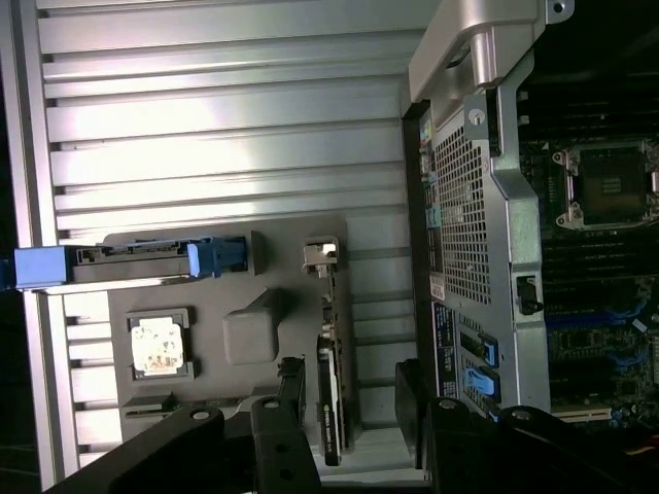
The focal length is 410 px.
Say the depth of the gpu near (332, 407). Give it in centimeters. 29.4 centimetres
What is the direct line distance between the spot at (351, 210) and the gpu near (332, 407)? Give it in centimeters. 17.0 centimetres
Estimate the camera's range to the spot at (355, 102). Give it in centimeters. 36.6 centimetres
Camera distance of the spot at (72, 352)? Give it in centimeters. 37.1 centimetres
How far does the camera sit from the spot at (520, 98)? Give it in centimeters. 33.0 centimetres
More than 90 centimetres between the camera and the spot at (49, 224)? no
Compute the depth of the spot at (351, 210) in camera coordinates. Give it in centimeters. 37.0 centimetres
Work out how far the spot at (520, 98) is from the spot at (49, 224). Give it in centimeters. 42.7 centimetres
